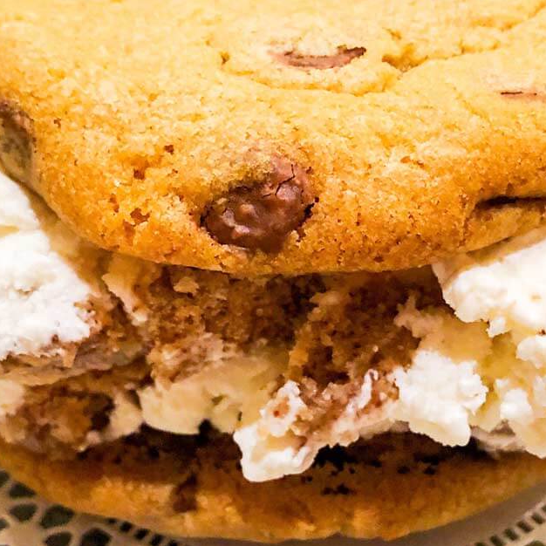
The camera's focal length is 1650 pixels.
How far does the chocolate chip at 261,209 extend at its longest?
about 0.012 meters
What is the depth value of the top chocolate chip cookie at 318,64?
about 0.198 meters
